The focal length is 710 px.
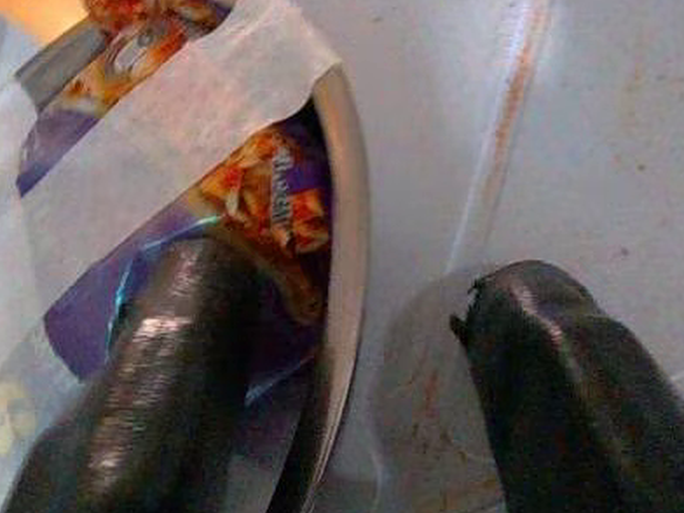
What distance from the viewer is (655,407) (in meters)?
0.067

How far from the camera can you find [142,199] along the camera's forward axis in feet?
0.384

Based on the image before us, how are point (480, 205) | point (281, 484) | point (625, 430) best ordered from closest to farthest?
1. point (625, 430)
2. point (281, 484)
3. point (480, 205)

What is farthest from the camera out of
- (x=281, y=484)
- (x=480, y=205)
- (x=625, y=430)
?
(x=480, y=205)

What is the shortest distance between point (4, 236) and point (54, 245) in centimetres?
1.7

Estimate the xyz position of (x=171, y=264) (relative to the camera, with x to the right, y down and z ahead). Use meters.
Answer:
(-0.024, 0.001, 0.097)

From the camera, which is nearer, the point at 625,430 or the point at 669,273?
the point at 625,430

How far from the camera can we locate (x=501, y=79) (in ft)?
0.418

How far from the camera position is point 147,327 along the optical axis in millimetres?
75

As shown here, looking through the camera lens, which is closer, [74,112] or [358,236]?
[358,236]

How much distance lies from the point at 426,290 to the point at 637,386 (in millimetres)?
48

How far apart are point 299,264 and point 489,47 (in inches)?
2.32

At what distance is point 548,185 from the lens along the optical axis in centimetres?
11.3

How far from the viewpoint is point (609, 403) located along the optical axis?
0.068 meters

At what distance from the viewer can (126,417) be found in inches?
2.43

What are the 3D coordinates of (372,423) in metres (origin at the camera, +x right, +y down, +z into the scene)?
(0.004, 0.025, 0.107)

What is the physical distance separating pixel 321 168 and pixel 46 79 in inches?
3.72

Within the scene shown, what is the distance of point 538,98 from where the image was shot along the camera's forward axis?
0.121 m

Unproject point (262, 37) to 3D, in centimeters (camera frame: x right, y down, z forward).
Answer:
(-1.4, -3.8, 12.2)

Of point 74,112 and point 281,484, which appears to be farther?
point 74,112

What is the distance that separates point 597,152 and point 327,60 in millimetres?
45

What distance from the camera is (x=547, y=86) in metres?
0.122

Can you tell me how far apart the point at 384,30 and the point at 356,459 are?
3.59 inches
